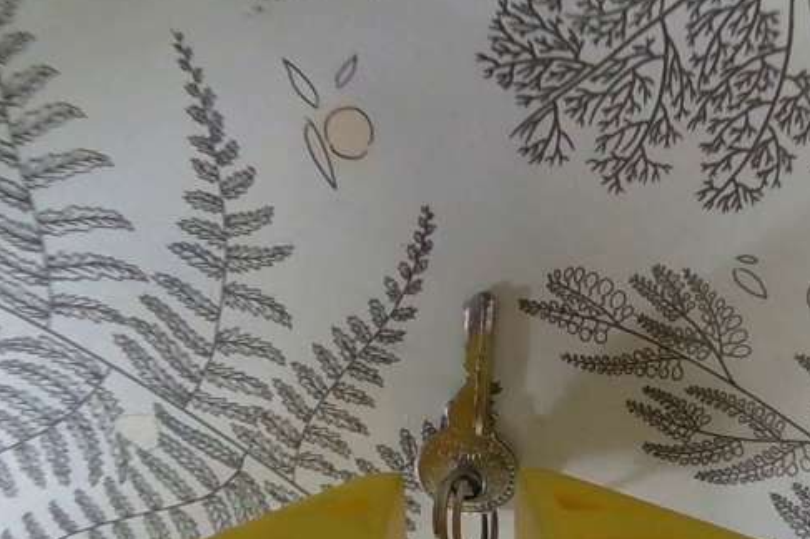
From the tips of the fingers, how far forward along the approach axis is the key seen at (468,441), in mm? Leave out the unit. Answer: 7
